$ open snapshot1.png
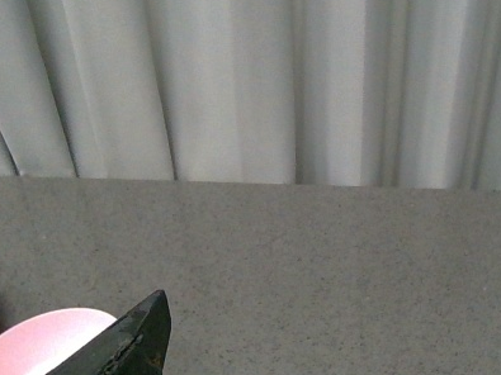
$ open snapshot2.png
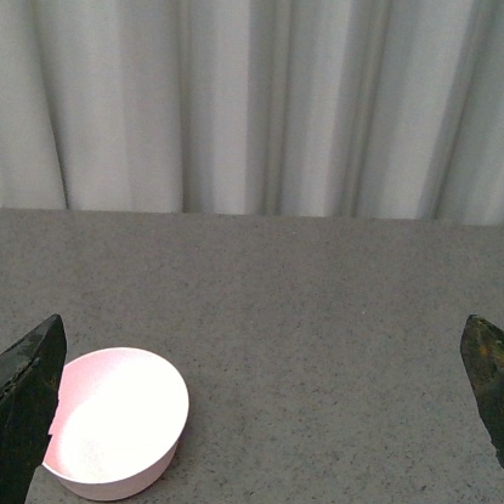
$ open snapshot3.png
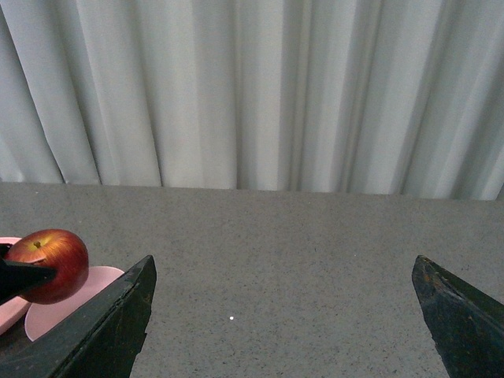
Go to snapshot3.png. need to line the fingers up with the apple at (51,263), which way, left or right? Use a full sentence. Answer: The apple at (51,263) is positioned to the gripper's left.
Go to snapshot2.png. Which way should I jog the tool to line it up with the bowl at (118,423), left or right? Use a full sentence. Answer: The bowl at (118,423) is positioned to the gripper's left.
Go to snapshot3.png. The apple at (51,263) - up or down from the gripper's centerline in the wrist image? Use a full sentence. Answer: In the gripper's camera frame, the direction toward the apple at (51,263) is down.
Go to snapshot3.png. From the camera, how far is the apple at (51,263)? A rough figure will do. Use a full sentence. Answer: Measured from the camera, the apple at (51,263) is 29 cm away.
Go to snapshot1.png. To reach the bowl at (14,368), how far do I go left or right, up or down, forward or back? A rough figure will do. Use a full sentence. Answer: To touch the bowl at (14,368), the robot must shift its gripper 26 cm to the left, 26 cm down and 20 cm forward.
